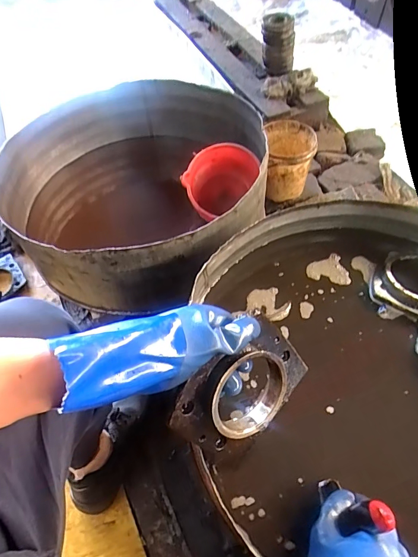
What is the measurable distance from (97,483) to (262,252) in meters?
0.53

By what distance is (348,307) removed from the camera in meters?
0.60

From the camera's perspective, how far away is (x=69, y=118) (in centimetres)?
88.0

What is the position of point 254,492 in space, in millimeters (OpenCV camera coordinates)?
(56, 265, 453)

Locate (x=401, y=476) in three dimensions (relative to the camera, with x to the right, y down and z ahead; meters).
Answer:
(0.239, 0.246, 0.455)

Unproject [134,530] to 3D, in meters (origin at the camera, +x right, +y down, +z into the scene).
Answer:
(-0.139, 0.471, 0.684)

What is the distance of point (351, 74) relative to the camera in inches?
63.12

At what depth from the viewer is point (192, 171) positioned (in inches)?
32.43

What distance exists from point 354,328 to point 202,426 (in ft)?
1.00

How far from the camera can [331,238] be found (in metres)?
0.70

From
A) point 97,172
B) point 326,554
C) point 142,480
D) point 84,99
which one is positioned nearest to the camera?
point 326,554

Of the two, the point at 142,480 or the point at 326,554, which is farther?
the point at 142,480

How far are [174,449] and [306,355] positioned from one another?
1.265 feet

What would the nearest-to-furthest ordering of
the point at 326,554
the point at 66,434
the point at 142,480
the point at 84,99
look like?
the point at 326,554
the point at 66,434
the point at 142,480
the point at 84,99

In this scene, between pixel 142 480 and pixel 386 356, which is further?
pixel 142 480

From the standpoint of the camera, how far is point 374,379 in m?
0.53

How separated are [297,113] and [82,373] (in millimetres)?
1253

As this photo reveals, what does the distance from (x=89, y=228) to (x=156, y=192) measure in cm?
23.1

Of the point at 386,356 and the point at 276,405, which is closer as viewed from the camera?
the point at 276,405

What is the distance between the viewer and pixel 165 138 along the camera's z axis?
3.377 feet

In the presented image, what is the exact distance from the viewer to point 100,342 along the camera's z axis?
0.30 m

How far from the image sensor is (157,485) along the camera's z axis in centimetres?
72.6

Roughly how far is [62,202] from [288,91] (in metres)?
0.86
